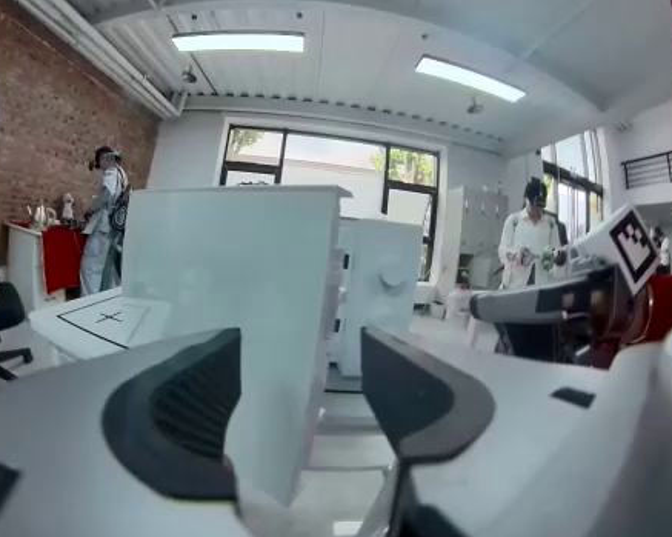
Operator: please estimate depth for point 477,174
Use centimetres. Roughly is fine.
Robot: The camera is 349 centimetres from point 477,174.
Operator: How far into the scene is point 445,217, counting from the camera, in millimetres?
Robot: Roughly 3362 millimetres from the viewpoint.
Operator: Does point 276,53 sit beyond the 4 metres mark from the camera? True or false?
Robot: False.
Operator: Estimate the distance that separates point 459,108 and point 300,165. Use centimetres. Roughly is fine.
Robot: Straight line: 246 centimetres.
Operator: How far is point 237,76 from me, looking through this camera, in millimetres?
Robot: Looks like 2078 millimetres.
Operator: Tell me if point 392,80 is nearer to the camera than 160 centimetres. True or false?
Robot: False.
